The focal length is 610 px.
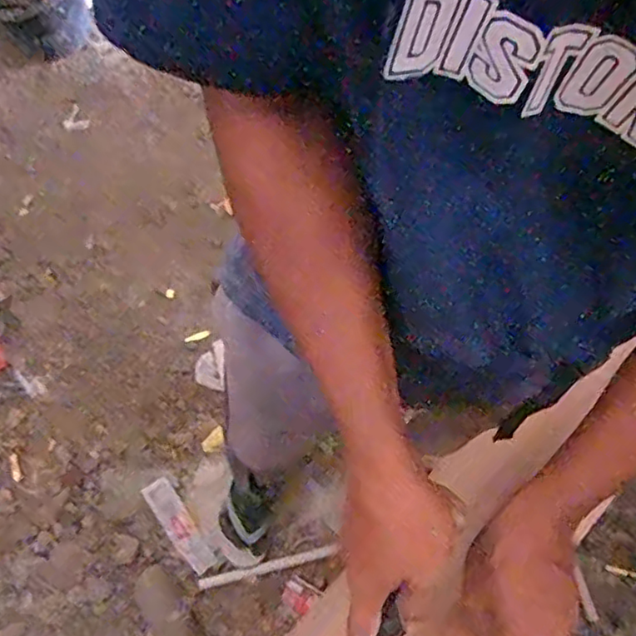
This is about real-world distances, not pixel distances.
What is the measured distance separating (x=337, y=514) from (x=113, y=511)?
0.443 metres

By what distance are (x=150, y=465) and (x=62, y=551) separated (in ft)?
0.730

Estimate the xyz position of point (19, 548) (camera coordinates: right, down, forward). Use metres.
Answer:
(-0.569, 0.439, 1.166)

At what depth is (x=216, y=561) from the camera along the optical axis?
3.698 feet

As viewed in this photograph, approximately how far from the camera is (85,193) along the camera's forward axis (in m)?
1.402

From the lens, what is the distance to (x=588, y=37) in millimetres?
212

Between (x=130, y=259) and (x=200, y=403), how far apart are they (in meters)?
0.376

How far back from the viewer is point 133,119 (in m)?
1.449

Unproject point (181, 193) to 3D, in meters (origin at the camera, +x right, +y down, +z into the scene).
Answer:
(-0.327, -0.297, 1.462)

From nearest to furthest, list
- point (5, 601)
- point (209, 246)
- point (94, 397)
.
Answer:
1. point (5, 601)
2. point (94, 397)
3. point (209, 246)

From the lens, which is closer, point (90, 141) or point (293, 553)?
point (293, 553)

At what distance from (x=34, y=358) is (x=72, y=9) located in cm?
81.8

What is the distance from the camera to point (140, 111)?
56.78 inches

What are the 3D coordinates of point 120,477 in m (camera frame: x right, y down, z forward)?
(-0.396, 0.319, 1.226)

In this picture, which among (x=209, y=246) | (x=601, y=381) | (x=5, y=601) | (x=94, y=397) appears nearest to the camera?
(x=601, y=381)

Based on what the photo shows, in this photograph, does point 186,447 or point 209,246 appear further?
point 209,246

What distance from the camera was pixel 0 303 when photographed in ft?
4.259

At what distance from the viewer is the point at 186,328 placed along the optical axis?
1338 millimetres

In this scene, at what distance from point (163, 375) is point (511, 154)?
1.056 meters

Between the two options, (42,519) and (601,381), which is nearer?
(601,381)

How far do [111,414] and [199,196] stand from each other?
543mm

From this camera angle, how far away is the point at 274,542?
115.0 cm

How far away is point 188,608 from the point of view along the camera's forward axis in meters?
1.154
